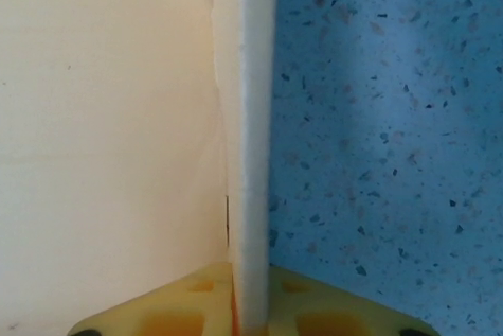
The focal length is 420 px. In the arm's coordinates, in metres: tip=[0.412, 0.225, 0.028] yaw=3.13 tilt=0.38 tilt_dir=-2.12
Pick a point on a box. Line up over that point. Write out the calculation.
Box: pixel (88, 11)
Spot straight below the gripper: (248, 285)
Error right in the picture: about -0.033 m
Error up in the picture: about 0.062 m
Picture right, in the arm's axes = (cos(yaw), sin(yaw)) = (cos(3.13), sin(3.13)) = (-1.000, 0.012)
Picture up, in the arm's axes = (-sin(yaw), cos(yaw)) = (-0.012, -1.000)
Move = error right * picture right + error up * picture up = -0.033 * (-1.000, 0.012) + 0.062 * (-0.012, -1.000) = (0.032, -0.062) m
Goal = tip + move = (0.412, 0.225) + (0.032, -0.062) = (0.444, 0.163) m
Length of the move = sqrt(0.032^2 + (-0.062)^2) = 0.070 m
Lined up before the move (within 0.02 m)? 0.070 >= 0.02, so no
